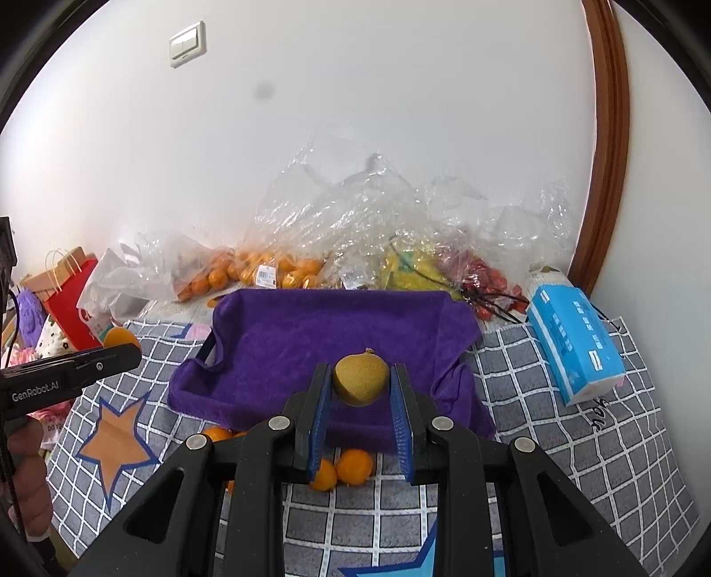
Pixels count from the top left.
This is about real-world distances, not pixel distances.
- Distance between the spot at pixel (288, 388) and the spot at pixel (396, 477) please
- 160 millimetres
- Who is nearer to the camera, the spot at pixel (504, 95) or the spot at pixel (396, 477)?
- the spot at pixel (396, 477)
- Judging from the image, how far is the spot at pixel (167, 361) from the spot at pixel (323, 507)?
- 319 millimetres
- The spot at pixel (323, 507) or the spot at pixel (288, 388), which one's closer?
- the spot at pixel (323, 507)
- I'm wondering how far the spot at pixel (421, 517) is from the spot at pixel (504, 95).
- 581 millimetres
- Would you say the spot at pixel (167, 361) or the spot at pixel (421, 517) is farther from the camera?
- the spot at pixel (167, 361)
